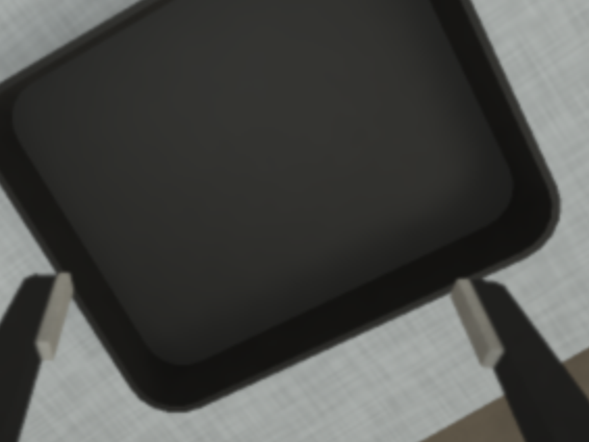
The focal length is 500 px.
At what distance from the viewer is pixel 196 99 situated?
0.690ft

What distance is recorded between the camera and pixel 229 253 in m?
0.239

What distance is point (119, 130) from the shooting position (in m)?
0.211

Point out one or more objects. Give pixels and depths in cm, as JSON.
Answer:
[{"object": "tray", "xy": [273, 149], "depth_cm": 22.3}]

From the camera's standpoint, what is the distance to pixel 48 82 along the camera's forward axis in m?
0.199

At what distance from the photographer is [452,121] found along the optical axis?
0.228 meters

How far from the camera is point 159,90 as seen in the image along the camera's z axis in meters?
0.207
